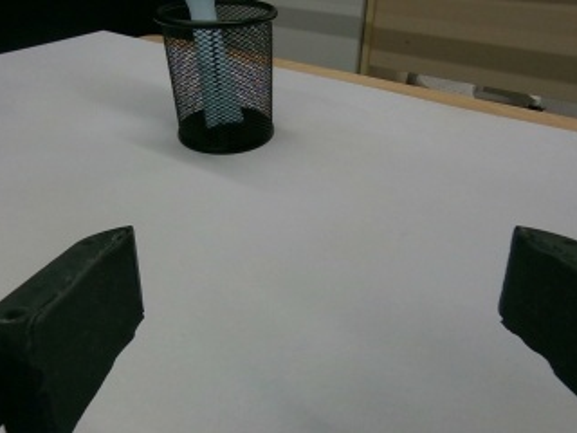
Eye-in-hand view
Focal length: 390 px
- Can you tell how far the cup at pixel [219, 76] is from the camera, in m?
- 0.278 m
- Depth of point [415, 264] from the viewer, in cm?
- 21.7 cm
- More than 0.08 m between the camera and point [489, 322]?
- yes
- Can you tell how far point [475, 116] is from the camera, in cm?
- 37.7 cm
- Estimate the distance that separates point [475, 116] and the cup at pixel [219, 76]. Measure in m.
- 0.250 m
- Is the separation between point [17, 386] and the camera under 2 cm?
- no
